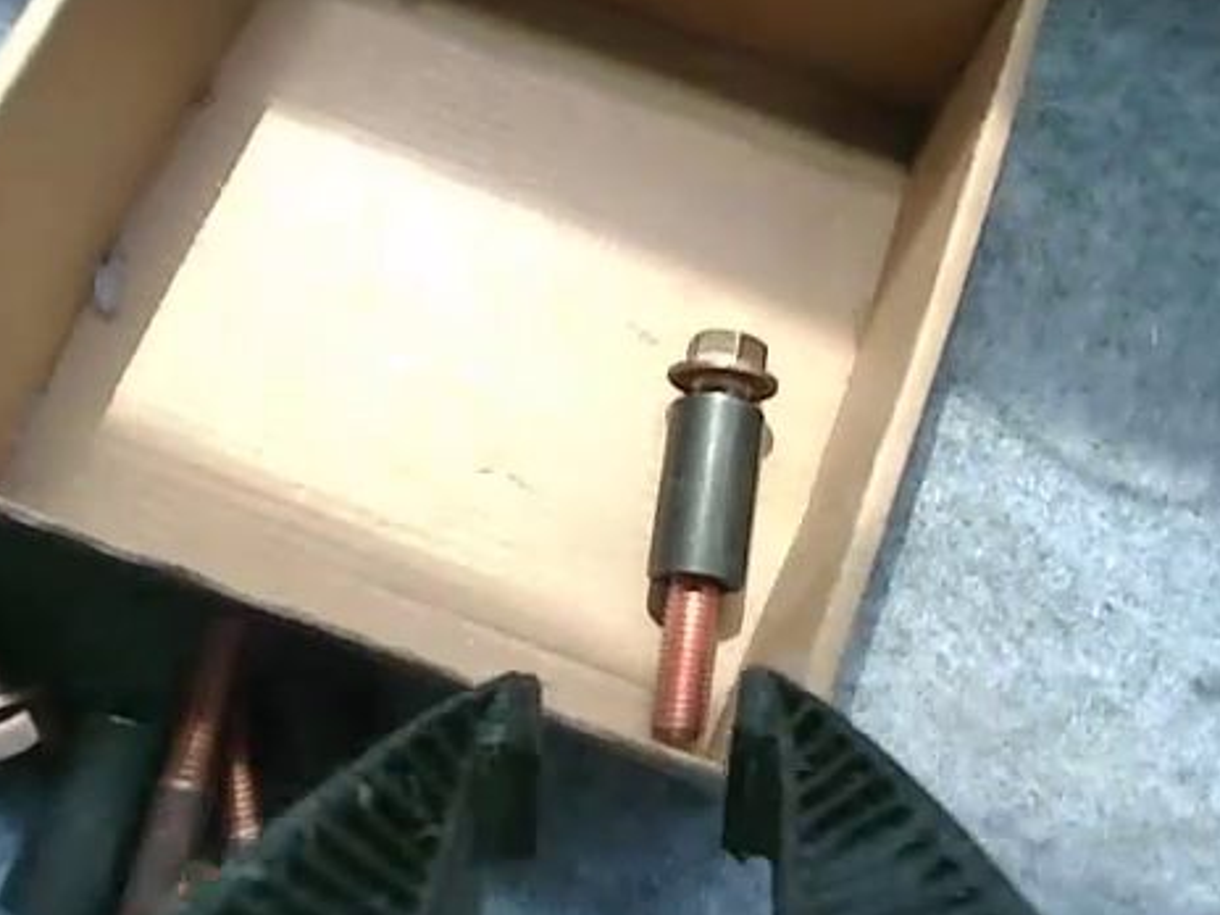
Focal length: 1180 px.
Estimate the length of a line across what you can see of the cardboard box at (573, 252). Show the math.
Physical size: about 15.2 cm
Opposite edges: (5, 44), (928, 382)
Size in the image = sqrt((928 - 5)^2 + (382 - 44)^2) = 983 px
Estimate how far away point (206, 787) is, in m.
0.19
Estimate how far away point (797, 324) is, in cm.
23.9
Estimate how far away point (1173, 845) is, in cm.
21.7
